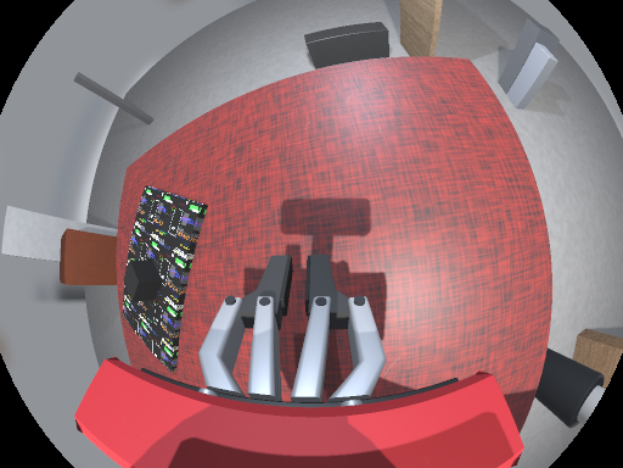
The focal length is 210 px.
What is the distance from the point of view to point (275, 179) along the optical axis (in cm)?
18.3

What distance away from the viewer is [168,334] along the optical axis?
0.188m

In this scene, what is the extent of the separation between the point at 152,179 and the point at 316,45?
1.386 metres

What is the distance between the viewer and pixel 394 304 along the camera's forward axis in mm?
141

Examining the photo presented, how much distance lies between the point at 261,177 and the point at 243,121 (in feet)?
0.277

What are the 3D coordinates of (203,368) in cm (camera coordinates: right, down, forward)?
(-3.4, 4.2, 4.9)

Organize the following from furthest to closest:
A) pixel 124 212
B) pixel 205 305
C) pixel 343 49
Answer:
1. pixel 343 49
2. pixel 124 212
3. pixel 205 305

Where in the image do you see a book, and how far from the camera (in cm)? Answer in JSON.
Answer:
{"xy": [172, 258], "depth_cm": 19.7}

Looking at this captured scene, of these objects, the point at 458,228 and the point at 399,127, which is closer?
the point at 458,228

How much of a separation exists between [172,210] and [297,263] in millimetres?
168

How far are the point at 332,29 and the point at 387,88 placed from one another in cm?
144.0

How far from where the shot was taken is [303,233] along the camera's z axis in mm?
168

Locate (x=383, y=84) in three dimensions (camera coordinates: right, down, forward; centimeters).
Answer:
(7.5, -15.4, 16.7)

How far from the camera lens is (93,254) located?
3.007 ft

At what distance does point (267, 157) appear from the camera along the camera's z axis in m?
0.189

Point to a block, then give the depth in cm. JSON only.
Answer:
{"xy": [141, 280], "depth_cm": 17.0}

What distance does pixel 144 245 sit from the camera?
219 millimetres

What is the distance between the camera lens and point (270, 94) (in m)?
0.203
